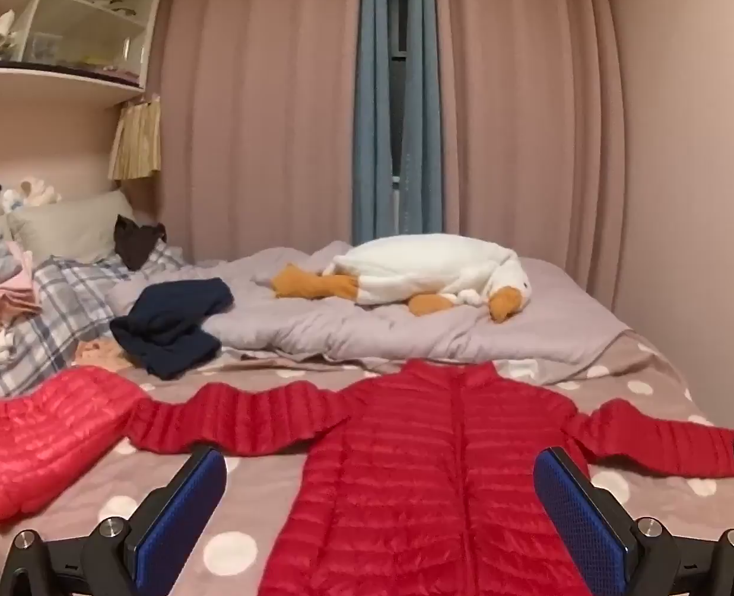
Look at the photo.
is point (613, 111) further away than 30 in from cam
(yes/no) yes
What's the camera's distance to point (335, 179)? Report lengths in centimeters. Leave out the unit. 156.6
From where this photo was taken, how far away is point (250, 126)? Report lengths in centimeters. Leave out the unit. 153.4
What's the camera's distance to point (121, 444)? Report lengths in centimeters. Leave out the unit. 51.3
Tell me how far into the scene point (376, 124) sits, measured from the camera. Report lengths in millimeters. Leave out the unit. 1451
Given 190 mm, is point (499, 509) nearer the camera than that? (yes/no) no
